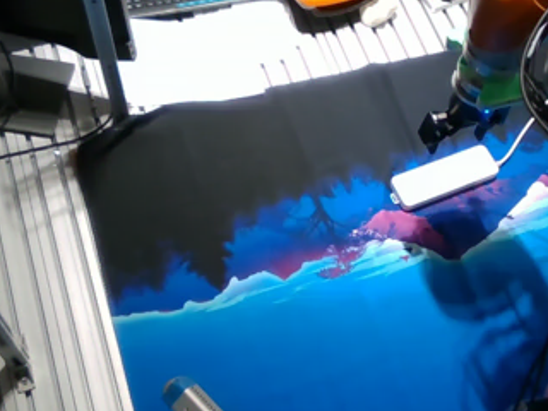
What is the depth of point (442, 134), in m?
1.273
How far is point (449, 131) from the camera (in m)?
1.265
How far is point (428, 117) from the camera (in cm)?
124.7
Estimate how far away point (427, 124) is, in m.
1.256
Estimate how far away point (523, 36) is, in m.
1.012
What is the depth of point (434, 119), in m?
1.235
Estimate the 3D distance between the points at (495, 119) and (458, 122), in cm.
8.9
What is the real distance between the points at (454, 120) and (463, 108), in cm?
4.5
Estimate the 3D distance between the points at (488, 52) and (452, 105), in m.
0.170
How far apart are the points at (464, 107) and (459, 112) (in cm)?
1.9
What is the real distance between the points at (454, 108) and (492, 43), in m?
0.192
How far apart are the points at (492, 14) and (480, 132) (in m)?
0.363
